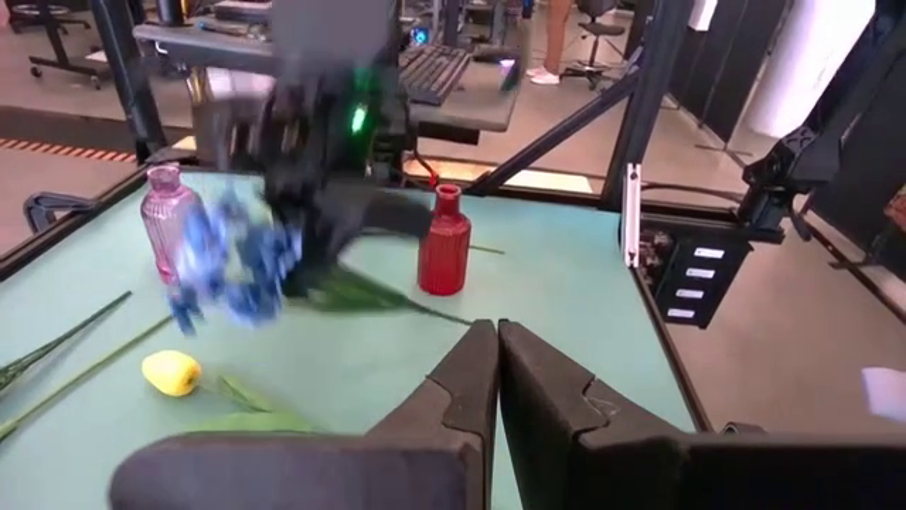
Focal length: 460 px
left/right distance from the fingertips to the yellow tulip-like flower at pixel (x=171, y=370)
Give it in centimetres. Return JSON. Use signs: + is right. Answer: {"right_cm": -25.4}
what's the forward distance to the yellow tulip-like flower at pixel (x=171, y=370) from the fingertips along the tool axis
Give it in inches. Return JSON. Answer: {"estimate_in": 9.2}
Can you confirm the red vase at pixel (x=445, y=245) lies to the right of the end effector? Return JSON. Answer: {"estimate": false}
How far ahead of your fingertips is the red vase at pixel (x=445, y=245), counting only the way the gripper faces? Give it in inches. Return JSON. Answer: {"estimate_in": 15.3}
